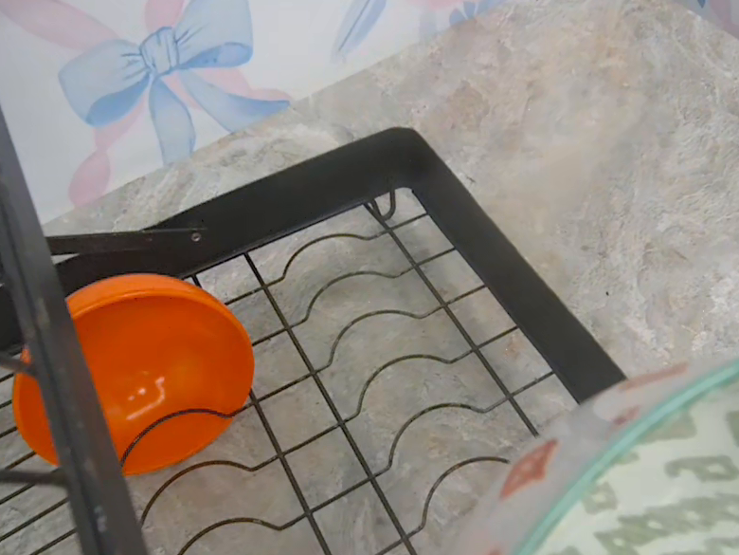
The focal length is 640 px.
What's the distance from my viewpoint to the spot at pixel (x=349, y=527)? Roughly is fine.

340 mm

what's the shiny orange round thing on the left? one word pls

Bowl

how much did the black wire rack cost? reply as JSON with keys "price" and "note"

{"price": null, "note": "can't tell the price from a photo"}

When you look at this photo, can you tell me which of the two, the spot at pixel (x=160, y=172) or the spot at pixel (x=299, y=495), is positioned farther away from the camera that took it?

the spot at pixel (x=160, y=172)

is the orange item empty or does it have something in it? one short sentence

It looks empty.

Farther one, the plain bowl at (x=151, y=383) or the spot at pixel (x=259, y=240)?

the spot at pixel (x=259, y=240)

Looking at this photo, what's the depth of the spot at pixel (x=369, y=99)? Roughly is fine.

557 mm

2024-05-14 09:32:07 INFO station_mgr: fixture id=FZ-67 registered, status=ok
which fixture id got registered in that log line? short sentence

The registered fixture id is FZ-67.

